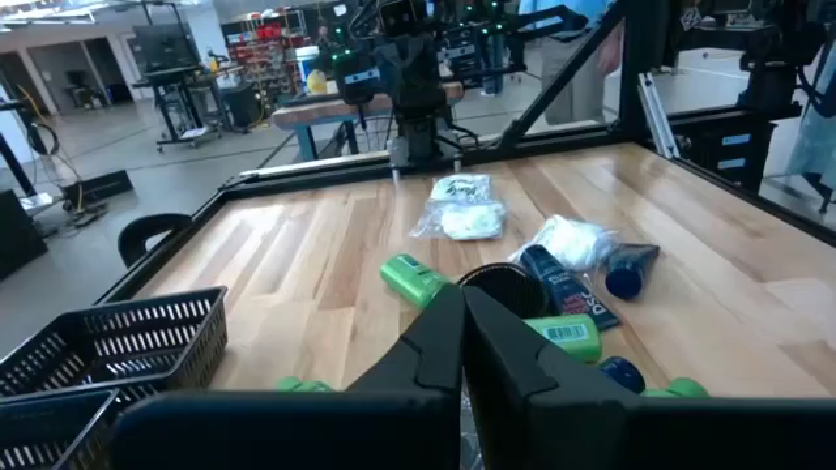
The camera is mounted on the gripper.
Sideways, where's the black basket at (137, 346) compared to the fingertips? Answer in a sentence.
In the left-right direction, the black basket at (137, 346) is displaced from the claw by 27.2 cm to the left.
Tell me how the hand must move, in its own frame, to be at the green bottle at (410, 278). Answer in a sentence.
In the end effector's own frame, reaching the green bottle at (410, 278) takes a move of 2.1 cm to the left, 11.6 cm down and 26.5 cm forward.
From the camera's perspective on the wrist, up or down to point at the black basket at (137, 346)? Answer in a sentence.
Pointing the TCP at the black basket at (137, 346) means moving it in the image down.
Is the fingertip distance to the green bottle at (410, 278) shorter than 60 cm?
yes
